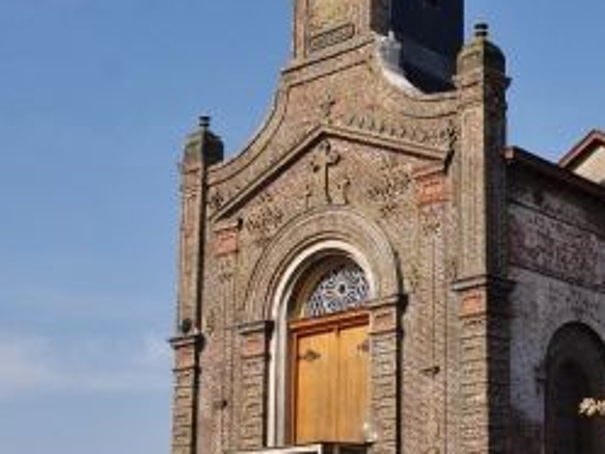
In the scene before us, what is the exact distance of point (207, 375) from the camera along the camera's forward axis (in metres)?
30.7

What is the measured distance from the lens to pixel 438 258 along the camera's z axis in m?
26.6

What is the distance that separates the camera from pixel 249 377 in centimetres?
2958

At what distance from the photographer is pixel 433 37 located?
31867 mm

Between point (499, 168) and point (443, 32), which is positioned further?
point (443, 32)

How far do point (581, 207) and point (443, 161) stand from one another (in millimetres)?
3511

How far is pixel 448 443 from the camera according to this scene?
83.8 feet

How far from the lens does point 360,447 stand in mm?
26976

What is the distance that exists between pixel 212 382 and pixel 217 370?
0.28 meters

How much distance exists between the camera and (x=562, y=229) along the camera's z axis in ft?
92.1

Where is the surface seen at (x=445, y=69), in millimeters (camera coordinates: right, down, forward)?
(3154, -3490, 31962)

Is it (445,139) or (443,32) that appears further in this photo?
(443,32)

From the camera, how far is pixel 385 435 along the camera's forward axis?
86.9 feet

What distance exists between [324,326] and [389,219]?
2715 millimetres

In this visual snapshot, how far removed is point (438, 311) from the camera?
26.4 m

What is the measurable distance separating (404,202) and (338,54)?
13.5 feet

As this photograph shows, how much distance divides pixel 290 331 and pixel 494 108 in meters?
6.41

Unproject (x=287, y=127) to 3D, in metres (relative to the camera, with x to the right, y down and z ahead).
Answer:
(-0.28, -2.09, 30.85)

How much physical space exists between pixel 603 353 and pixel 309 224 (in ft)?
21.2

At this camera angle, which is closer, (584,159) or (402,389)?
(402,389)

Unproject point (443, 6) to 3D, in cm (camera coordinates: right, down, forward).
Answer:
(314, -493, 3234)
